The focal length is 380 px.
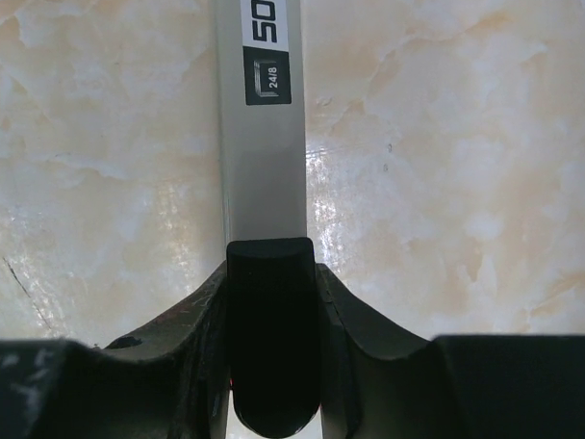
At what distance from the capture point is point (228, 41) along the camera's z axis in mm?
111

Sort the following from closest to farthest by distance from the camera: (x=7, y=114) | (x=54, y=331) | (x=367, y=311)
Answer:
1. (x=367, y=311)
2. (x=7, y=114)
3. (x=54, y=331)

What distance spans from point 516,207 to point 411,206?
50mm

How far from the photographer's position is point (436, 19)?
146 millimetres

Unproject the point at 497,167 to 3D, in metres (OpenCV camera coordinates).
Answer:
(0.090, -0.023, 0.165)

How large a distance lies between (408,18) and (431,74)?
2.3 centimetres

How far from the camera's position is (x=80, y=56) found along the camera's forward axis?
0.135m

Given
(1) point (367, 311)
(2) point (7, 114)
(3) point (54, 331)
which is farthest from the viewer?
(3) point (54, 331)

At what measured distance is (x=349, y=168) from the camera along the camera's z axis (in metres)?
0.158

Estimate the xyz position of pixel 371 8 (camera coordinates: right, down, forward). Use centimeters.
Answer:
(3.0, -8.0, 14.2)

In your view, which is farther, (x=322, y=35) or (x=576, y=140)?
(x=576, y=140)

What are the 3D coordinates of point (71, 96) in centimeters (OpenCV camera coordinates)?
(-8.3, -4.6, 13.8)

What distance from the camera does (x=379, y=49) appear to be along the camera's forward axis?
147 millimetres

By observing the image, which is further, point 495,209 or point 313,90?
point 495,209

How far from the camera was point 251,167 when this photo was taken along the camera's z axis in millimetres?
115

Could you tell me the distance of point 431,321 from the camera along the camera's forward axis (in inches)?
7.19

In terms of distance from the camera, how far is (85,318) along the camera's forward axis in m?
0.162

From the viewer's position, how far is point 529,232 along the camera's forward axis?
0.577 ft

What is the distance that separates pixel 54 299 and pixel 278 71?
0.437 ft

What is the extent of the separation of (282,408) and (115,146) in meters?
0.112

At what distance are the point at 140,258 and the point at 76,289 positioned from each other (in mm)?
31

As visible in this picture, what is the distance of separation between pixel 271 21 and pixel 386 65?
57 millimetres

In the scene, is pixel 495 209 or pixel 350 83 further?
pixel 495 209
